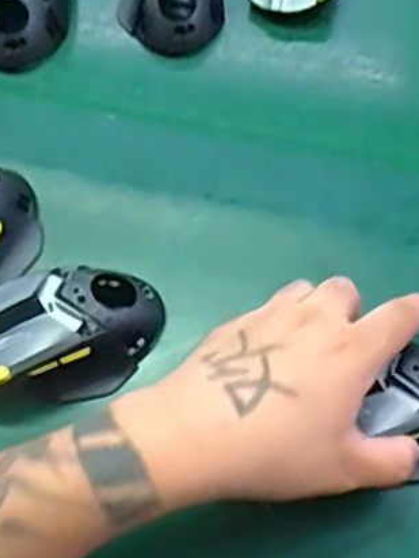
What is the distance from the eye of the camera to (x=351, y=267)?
443 mm

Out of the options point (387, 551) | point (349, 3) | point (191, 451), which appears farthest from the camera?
point (349, 3)

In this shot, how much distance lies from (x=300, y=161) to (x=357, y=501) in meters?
0.22

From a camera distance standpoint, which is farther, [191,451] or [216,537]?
[216,537]

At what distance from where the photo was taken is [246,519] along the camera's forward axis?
15.95 inches

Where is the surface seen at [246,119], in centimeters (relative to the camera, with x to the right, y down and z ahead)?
(2.5, -10.5, 51.8)

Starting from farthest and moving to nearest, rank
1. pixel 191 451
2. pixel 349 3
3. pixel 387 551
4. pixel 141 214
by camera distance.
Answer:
pixel 349 3
pixel 141 214
pixel 387 551
pixel 191 451

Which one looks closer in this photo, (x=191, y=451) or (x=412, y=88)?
(x=191, y=451)

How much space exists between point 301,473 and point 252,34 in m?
0.34

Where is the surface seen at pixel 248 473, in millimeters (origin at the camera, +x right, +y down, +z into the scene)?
(17, 82, 319)

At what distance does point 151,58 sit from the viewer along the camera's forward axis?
1.806 feet

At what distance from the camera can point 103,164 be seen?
0.50 m

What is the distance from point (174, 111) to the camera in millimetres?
525

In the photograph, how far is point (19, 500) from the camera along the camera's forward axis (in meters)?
0.31

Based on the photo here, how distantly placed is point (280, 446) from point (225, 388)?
0.03 metres

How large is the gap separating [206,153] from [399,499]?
9.79 inches

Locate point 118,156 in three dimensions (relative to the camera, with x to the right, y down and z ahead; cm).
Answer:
(-5.8, -7.8, 50.5)

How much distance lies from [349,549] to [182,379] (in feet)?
0.43

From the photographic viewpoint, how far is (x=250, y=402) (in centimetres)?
32.3

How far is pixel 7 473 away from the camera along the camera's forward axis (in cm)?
32.1

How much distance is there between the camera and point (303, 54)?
54.7cm

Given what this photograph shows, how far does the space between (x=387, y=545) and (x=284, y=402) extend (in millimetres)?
114
